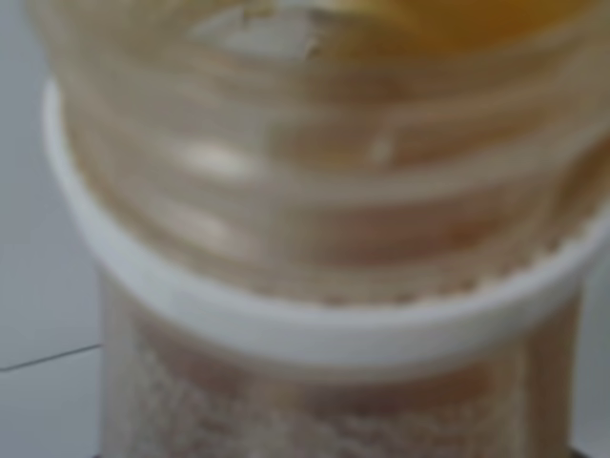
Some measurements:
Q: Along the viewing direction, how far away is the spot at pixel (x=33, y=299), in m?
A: 0.35m
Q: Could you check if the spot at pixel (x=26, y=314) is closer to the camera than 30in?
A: yes
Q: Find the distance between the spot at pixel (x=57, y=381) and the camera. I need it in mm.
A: 371mm
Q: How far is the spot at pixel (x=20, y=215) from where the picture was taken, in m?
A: 0.32m
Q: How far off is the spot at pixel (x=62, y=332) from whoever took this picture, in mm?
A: 364mm
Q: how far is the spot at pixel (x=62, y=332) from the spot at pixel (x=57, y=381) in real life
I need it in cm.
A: 3cm
